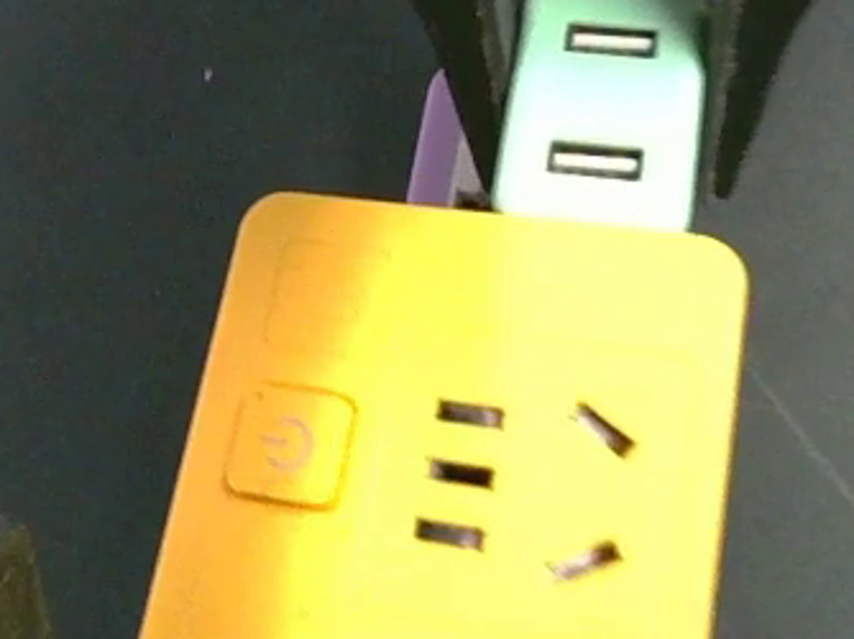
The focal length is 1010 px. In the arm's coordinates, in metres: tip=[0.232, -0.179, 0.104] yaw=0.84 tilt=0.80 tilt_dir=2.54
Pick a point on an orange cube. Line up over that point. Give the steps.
Orange cube: at (471, 502)
Where the gripper would land: (508, 597)
Gap right in the picture ≈ -0.004 m
Gap up in the picture ≈ 0.009 m
Picture right, in the arm's axes = (cos(yaw), sin(yaw)) = (cos(0.84), sin(0.84)) = (0.667, 0.745)
Picture up, in the arm's axes = (-sin(yaw), cos(yaw)) = (-0.745, 0.667)
Move = gap right × picture right + gap up × picture up = -0.004 × (0.667, 0.745) + 0.009 × (-0.745, 0.667) = (-0.009, 0.003) m
Target = tip + move = (0.232, -0.179) + (-0.009, 0.003) = (0.223, -0.176) m
Distance to move = √((-0.009)² + 0.003²) = 0.009 m
Lined up before the move (within 0.02 m)? 0.009 < 0.02, so yes
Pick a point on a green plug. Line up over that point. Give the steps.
Green plug: at (607, 103)
Where the gripper would land: (508, 597)
Gap right in the picture ≈ 0.011 m
Gap up in the picture ≈ 0.062 m
Picture right, in the arm's axes = (cos(yaw), sin(yaw)) = (cos(0.84), sin(0.84)) = (0.667, 0.745)
Picture up, in the arm's axes = (-sin(yaw), cos(yaw)) = (-0.745, 0.667)
Move = gap right × picture right + gap up × picture up = 0.011 × (0.667, 0.745) + 0.062 × (-0.745, 0.667) = (-0.039, 0.050) m
Target = tip + move = (0.232, -0.179) + (-0.039, 0.050) = (0.193, -0.129) m
Distance to move = √((-0.039)² + 0.050²) = 0.063 m
Lined up before the move (within 0.02 m)? 0.063 ≥ 0.02, so no
